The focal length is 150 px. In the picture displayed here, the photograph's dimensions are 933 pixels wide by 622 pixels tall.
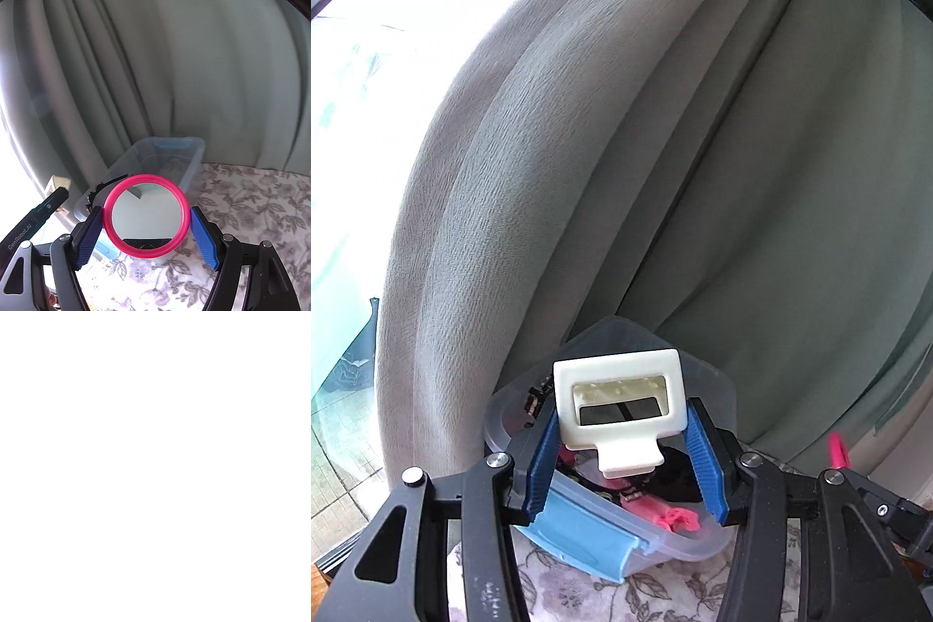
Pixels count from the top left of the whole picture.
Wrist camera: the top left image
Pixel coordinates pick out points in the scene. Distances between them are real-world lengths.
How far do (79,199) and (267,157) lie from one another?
51.8cm

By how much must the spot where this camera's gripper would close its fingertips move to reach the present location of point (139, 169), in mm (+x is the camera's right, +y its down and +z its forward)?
(-40, -4, 320)

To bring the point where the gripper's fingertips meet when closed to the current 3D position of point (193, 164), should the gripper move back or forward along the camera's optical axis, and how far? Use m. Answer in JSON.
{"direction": "forward", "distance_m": 0.159}

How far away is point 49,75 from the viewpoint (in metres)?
0.20

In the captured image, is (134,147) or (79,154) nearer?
(79,154)

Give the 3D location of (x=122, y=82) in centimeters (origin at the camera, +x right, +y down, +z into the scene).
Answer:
(-9.2, -21.7, 38.8)

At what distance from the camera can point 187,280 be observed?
21.8 cm

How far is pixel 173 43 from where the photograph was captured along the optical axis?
0.28 metres

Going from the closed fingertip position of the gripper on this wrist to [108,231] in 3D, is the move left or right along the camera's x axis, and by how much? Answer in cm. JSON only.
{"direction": "left", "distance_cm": 2.6}

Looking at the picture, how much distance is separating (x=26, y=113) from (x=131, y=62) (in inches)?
12.42

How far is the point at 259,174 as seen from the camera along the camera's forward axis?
1.277 feet

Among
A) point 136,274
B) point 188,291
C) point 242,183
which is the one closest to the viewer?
point 188,291

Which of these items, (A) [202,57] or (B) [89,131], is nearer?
(A) [202,57]

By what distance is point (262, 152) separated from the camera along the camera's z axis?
354 mm

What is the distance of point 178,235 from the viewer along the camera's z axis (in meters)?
0.10

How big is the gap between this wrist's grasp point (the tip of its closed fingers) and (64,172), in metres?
0.23

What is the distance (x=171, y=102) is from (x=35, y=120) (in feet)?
1.17

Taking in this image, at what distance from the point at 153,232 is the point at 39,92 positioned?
30.7 centimetres

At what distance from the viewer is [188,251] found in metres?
0.28

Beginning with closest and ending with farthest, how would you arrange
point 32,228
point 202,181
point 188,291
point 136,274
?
1. point 32,228
2. point 188,291
3. point 136,274
4. point 202,181

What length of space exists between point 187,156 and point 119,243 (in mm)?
337

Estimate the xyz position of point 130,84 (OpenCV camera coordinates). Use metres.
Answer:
(-0.071, -0.215, 0.403)

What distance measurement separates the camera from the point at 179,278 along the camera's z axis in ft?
0.74

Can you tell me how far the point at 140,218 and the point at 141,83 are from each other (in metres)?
0.40

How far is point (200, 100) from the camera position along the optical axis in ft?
1.19

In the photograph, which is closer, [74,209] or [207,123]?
[74,209]

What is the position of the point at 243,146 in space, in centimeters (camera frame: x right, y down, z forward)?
(26.6, -3.3, 38.8)
